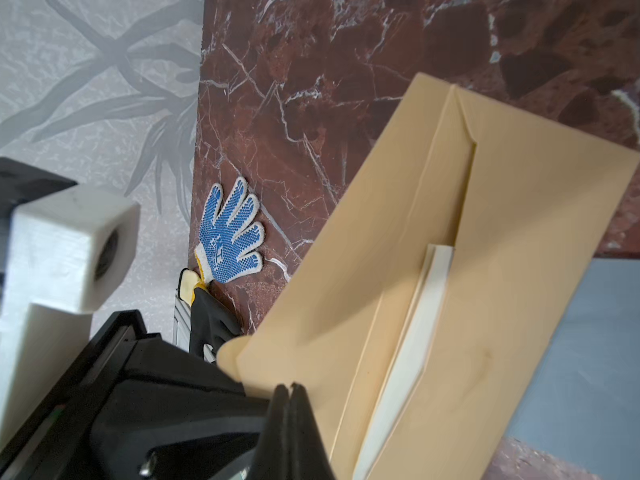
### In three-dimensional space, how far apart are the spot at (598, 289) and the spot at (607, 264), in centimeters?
1.3 cm

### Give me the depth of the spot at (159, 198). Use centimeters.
51.7 cm

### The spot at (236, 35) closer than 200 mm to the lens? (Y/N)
N

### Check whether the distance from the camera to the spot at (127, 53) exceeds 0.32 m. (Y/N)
Y

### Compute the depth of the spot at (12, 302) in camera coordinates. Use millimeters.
63 mm

